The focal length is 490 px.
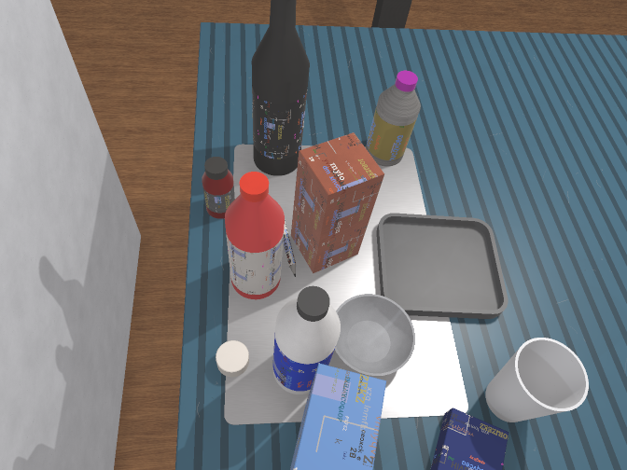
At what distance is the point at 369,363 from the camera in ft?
2.028

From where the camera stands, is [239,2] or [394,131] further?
[239,2]

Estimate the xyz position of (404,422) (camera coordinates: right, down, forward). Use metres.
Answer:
(0.110, 0.227, 0.588)

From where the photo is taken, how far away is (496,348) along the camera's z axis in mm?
651

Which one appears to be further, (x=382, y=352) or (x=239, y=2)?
(x=239, y=2)

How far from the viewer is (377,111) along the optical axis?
73.7 centimetres

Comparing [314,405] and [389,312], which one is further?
[389,312]

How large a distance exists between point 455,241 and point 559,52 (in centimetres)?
57.4

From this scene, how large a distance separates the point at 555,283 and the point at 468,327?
16.3 cm

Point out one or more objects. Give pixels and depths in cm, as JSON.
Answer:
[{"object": "tray", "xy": [440, 266], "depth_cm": 70.8}, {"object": "bottle", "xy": [217, 186], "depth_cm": 66.1}]

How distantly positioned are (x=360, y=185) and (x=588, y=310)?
0.405 m

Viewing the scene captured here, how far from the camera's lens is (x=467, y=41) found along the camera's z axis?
3.325ft

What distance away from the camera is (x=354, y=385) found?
455mm

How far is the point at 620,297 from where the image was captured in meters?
0.712

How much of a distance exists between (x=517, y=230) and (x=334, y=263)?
11.83 inches

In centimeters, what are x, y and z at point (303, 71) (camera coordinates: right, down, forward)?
(-1.2, -21.0, 62.5)

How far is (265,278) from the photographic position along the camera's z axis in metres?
0.611

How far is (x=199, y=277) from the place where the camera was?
0.668 metres
